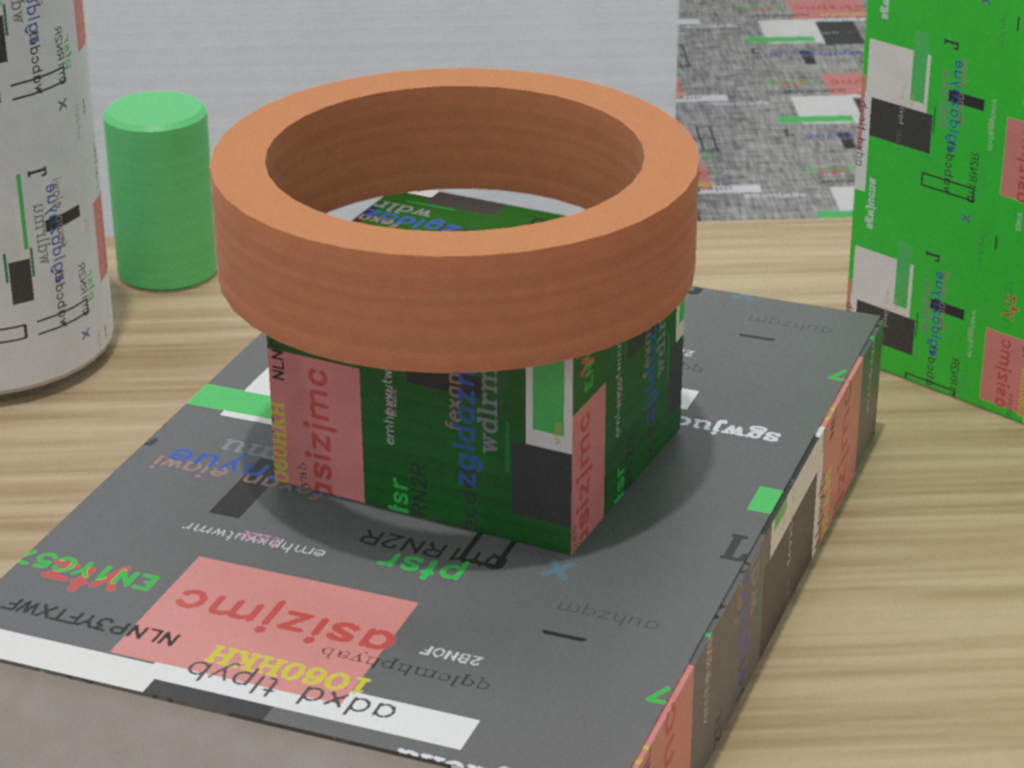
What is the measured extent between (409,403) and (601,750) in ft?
0.30

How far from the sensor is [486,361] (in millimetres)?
438

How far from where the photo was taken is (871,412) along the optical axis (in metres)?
0.57

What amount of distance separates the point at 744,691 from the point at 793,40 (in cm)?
252.0

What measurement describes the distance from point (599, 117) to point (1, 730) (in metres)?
0.17

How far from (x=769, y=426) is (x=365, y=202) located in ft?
4.16

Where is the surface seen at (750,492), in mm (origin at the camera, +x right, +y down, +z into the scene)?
(50, 23, 491)

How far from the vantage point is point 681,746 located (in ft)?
1.44

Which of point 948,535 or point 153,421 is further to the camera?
point 153,421

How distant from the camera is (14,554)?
1.743 ft

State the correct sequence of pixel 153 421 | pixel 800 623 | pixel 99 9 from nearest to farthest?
pixel 800 623 < pixel 153 421 < pixel 99 9

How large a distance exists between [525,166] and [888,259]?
0.412ft

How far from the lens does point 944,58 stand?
1.837 feet

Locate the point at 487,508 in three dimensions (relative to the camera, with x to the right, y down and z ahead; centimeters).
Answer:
(-0.5, 2.5, 47.2)

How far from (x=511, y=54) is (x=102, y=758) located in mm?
1312

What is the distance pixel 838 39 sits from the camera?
2.94 meters

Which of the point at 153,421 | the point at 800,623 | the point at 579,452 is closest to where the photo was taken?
the point at 579,452

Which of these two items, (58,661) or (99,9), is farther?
(99,9)

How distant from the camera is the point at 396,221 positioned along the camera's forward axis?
0.50 metres

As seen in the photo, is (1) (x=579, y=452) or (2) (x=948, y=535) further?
(2) (x=948, y=535)

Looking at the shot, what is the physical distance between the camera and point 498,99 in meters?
0.50

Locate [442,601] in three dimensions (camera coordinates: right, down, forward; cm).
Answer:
(-1.3, 4.2, 45.5)

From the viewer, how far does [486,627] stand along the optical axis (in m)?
0.45
